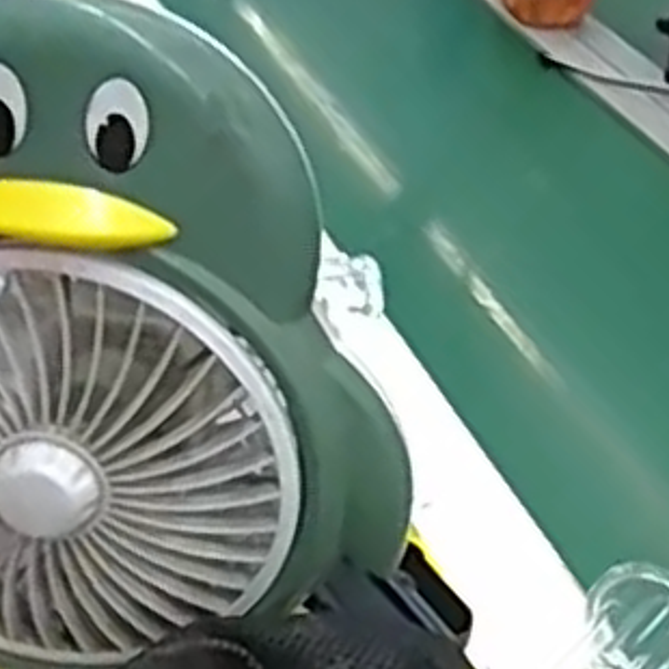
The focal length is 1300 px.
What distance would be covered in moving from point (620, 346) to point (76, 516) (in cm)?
58.9

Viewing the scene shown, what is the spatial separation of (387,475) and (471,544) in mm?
163

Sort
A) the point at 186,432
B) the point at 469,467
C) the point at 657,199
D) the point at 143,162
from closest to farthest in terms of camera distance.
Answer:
the point at 143,162 → the point at 186,432 → the point at 469,467 → the point at 657,199

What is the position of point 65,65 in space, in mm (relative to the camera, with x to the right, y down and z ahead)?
(-89, -90, 440)

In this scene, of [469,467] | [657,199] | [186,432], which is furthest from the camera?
[657,199]

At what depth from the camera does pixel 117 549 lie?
0.52 m

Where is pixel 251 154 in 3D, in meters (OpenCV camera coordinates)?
(-0.029, -0.064, 0.463)

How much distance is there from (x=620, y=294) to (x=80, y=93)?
623mm

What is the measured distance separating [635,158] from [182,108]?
608 millimetres

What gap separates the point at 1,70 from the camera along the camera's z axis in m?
0.45

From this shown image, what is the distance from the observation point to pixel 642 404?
0.98 metres

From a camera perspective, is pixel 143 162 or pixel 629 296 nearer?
pixel 143 162

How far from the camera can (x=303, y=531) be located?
20.38 inches

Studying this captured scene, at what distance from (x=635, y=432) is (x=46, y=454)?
0.60m

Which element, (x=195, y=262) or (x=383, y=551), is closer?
(x=195, y=262)

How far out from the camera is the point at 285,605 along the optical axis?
0.53 metres

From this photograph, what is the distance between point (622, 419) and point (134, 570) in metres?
0.56

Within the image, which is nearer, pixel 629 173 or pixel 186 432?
pixel 186 432

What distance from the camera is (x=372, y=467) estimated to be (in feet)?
1.70

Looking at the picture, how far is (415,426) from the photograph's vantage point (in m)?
0.72

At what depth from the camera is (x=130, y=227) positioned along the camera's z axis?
1.502 feet

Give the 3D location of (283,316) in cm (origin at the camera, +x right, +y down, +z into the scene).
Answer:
(-1.8, -0.7, 48.7)

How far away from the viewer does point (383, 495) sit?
52.5cm
